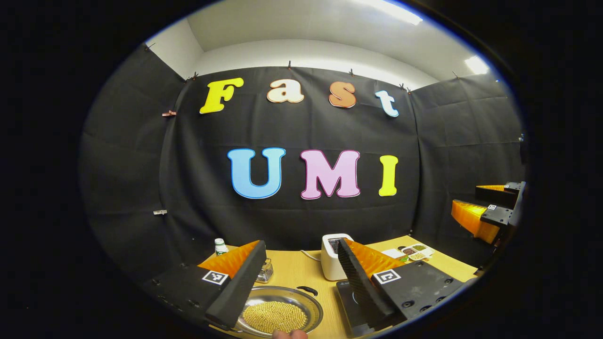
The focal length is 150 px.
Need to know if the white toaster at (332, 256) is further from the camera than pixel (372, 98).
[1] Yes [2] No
[2] No
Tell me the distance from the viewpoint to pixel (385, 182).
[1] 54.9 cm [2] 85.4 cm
[2] 85.4 cm
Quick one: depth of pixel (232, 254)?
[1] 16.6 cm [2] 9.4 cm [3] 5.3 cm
[2] 9.4 cm
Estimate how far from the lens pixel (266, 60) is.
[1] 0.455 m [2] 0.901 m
[2] 0.901 m
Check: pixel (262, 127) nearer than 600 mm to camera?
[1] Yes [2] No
[2] No
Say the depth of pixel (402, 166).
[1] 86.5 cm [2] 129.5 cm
[1] 86.5 cm
